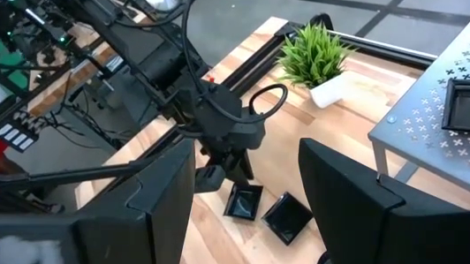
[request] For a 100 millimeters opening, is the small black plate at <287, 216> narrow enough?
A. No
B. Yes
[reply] B
